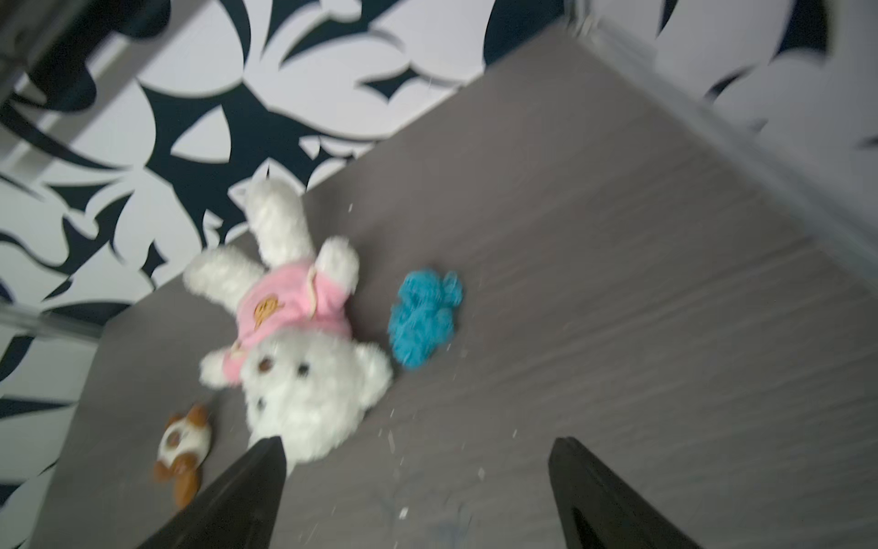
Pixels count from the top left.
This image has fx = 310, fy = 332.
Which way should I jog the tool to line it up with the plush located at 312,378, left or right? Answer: left
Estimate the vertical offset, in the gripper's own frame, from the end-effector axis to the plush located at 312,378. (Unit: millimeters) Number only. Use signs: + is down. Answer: 117
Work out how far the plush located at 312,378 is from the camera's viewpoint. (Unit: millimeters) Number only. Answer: 283
